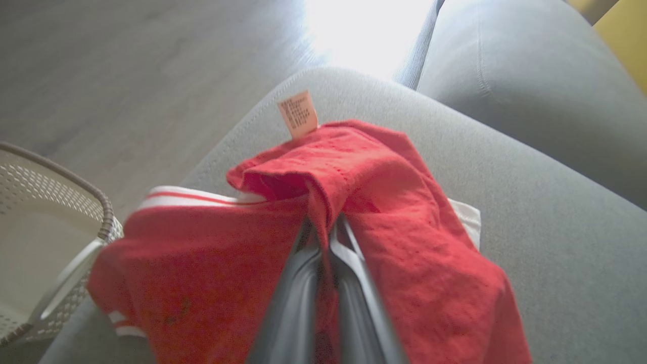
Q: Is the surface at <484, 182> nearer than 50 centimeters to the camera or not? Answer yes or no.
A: yes
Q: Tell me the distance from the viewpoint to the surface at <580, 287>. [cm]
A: 18.8 centimeters
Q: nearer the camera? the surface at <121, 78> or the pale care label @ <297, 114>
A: the pale care label @ <297, 114>
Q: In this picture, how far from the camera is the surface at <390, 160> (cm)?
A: 15.1 centimeters
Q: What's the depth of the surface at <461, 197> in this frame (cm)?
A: 21.6 centimeters
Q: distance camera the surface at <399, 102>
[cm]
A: 29.3 centimeters
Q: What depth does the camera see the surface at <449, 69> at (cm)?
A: 57.3 centimeters
